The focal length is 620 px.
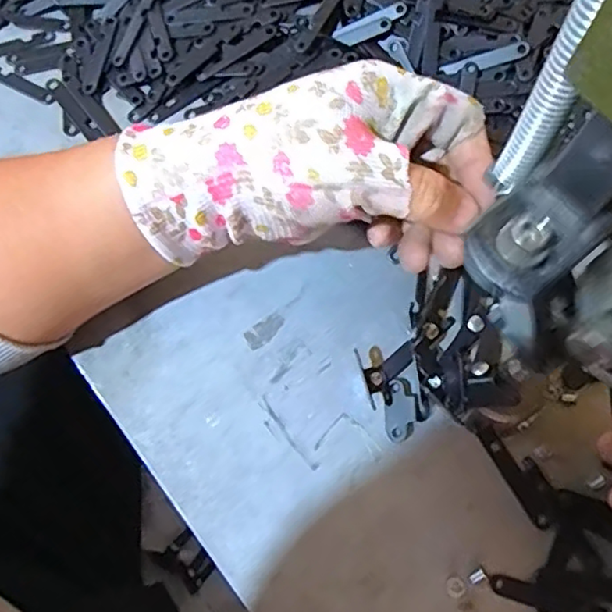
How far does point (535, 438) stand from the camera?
29.7cm

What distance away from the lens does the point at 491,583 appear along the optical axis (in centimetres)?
27.9

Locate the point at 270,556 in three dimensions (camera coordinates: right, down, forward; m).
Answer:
(-0.015, 0.110, 0.283)

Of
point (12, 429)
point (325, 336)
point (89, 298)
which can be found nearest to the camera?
point (89, 298)

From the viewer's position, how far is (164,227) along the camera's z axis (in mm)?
251

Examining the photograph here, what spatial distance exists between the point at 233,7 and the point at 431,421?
0.831 ft

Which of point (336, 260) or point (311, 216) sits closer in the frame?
point (311, 216)

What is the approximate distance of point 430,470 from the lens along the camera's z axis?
29.1cm

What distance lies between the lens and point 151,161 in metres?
0.240

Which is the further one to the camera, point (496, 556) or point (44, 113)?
point (44, 113)

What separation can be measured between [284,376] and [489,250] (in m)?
0.165

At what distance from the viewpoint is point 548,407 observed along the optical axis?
11.88 inches

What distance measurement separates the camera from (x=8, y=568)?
43.0 centimetres

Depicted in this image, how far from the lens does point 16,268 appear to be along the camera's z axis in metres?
0.255

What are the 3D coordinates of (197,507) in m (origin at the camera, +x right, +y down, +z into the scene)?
(-0.049, 0.091, 0.290)

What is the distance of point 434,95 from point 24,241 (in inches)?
6.88

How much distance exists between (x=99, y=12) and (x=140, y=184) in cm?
18.4

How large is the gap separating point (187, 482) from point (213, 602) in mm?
343

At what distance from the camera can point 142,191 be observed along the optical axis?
0.789 ft

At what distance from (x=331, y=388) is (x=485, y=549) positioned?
9.9 cm

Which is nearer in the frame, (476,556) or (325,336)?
(476,556)

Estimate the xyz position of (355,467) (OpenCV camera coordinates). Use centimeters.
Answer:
(2.3, 7.5, 29.3)

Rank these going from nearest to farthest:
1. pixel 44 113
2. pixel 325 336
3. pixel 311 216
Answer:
pixel 311 216, pixel 325 336, pixel 44 113
